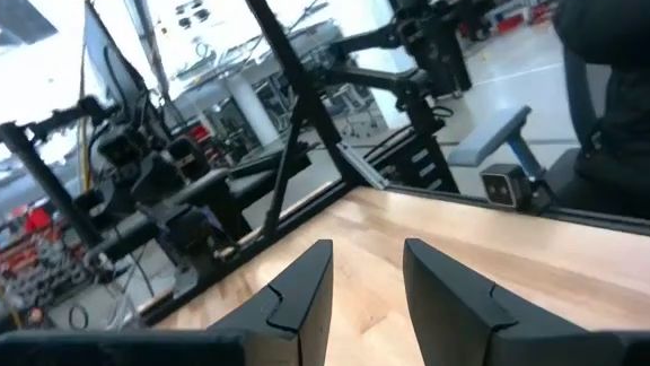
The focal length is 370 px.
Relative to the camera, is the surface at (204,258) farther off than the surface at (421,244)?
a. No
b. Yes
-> b. Yes
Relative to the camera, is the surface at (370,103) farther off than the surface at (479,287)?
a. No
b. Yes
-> b. Yes
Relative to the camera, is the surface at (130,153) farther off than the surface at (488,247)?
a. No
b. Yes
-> b. Yes
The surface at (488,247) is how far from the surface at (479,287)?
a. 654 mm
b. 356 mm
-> b. 356 mm
